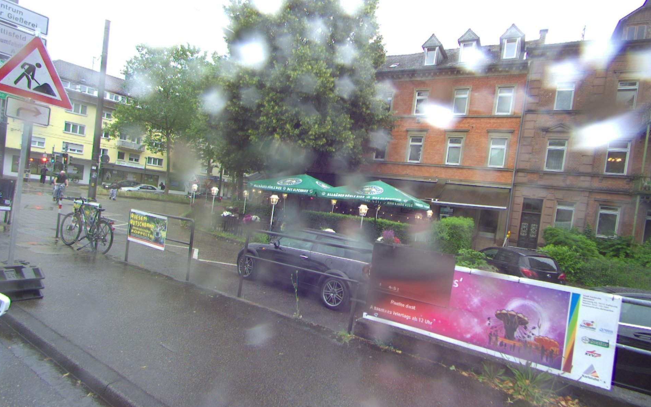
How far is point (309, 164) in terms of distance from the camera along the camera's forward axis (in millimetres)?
26442

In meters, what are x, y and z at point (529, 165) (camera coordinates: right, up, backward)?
(13.03, 2.35, -21.66)

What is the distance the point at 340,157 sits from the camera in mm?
21074

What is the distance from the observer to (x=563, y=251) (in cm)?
1482

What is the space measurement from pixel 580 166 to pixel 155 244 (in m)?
23.4

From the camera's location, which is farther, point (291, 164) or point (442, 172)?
point (442, 172)

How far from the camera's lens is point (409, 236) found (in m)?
18.2

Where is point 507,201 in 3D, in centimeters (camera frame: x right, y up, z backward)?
(1198, 9, -2217)

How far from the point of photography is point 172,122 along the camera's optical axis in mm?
37017

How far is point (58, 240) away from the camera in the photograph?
27.0 feet

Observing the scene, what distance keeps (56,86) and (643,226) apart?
2585cm

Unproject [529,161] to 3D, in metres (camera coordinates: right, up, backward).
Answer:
(13.07, 2.57, -21.68)

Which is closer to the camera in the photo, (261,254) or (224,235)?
(261,254)

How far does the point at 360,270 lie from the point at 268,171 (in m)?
21.7

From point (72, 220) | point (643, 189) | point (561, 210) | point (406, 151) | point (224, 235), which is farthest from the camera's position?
point (406, 151)

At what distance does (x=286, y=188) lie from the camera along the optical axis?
1564 cm

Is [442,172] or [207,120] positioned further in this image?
[442,172]

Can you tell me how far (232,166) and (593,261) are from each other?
20.5m

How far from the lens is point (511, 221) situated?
22068mm

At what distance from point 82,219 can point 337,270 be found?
6.03 metres

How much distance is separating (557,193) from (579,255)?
7291mm

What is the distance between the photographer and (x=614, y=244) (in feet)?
61.2

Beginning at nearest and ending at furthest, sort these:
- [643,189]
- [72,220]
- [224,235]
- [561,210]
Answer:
[72,220]
[224,235]
[643,189]
[561,210]
